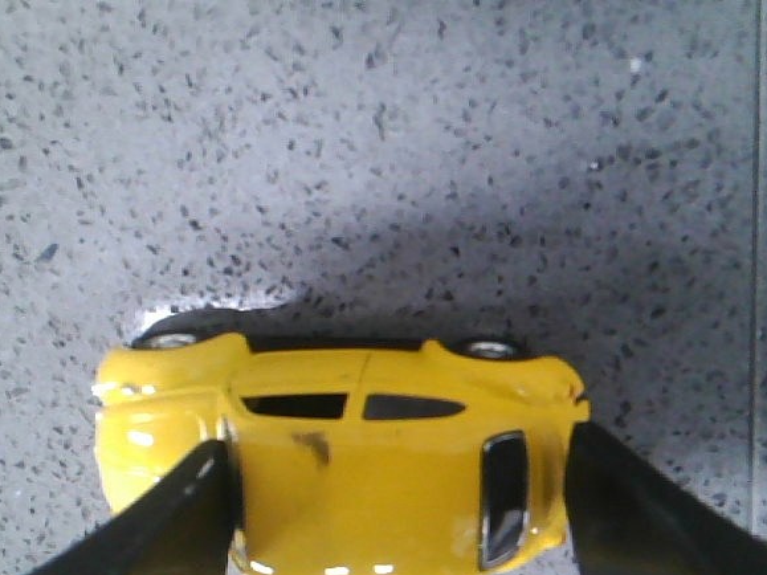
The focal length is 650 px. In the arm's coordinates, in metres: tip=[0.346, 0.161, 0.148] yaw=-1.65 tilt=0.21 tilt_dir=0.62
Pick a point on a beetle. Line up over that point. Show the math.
Beetle: at (372, 497)
Where the gripper would land: (410, 481)
Offset right in the image ≈ -0.005 m
Offset up in the image ≈ 0.001 m
Image right, in the arm's axes = (cos(yaw), sin(yaw)) = (cos(-1.65), sin(-1.65)) = (-0.079, -0.997)
Image up, in the arm's axes = (-sin(yaw), cos(yaw)) = (0.997, -0.079)
Move = offset right * image right + offset up * image up = -0.005 * (-0.079, -0.997) + 0.001 * (0.997, -0.079) = (0.001, 0.005) m
Target = tip + move = (0.346, 0.161) + (0.001, 0.005) = (0.347, 0.166) m
Distance to move = sqrt(0.001^2 + 0.005^2) = 0.005 m
Lined up already (within 0.02 m)? 0.005 < 0.02, so yes
